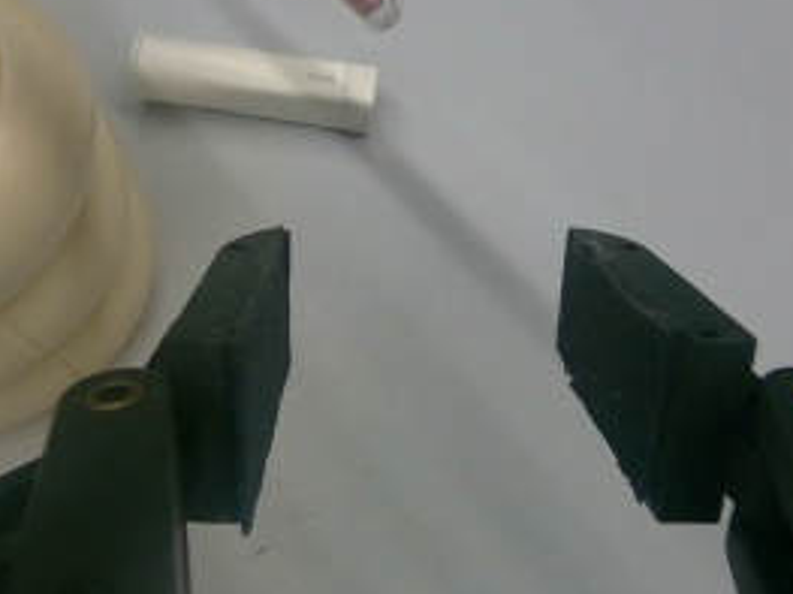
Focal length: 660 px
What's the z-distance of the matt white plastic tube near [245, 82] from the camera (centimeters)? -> Around 23.6 cm.
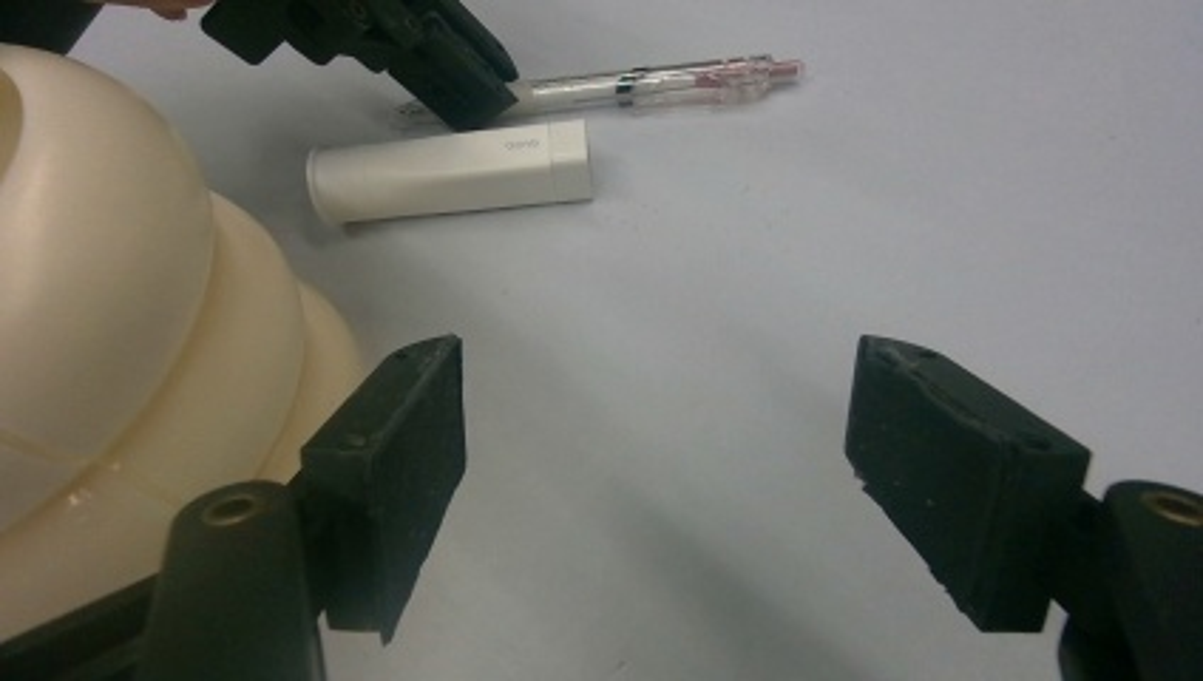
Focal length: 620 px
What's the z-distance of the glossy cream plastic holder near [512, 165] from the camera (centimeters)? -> Around 19.0 cm.
